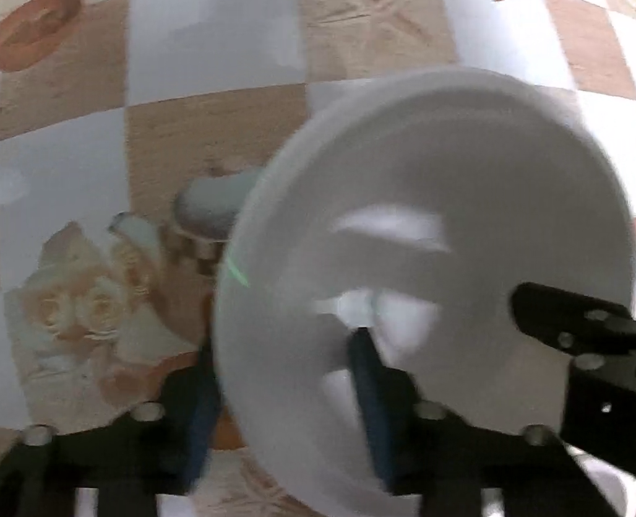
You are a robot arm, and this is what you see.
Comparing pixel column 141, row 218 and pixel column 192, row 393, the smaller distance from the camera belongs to pixel column 192, row 393.
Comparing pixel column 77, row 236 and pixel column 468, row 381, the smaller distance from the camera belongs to pixel column 77, row 236.
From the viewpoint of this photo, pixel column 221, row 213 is 0.112 metres away.
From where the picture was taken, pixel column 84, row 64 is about 0.101 metres away.
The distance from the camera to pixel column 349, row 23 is 0.114 metres.
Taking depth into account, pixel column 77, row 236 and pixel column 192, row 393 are 0.065 metres apart.
